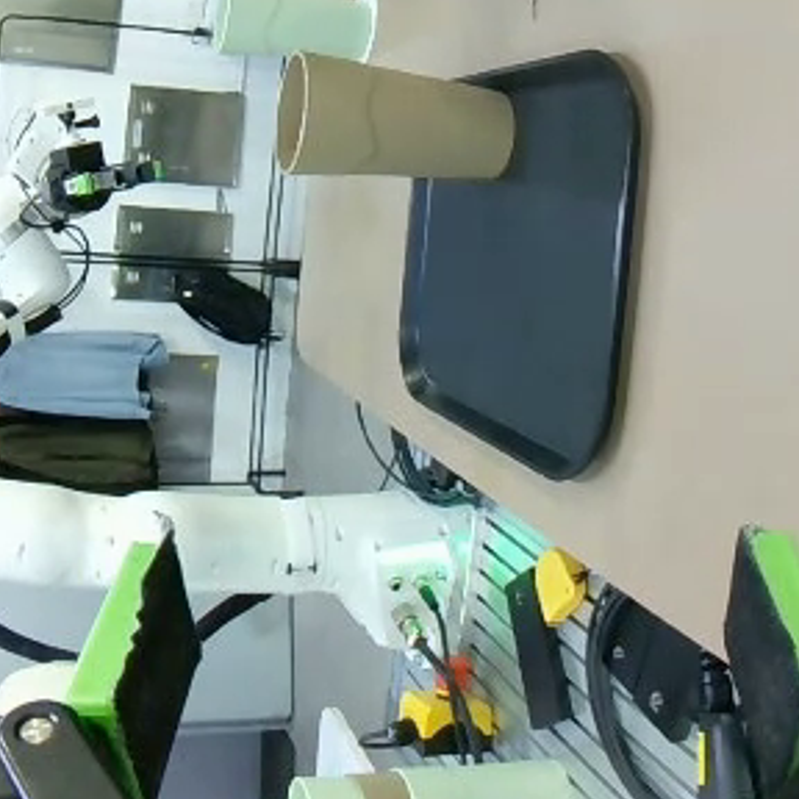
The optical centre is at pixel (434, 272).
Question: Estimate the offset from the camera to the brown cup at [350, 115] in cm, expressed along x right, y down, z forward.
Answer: (-5.7, -11.2, 65.0)

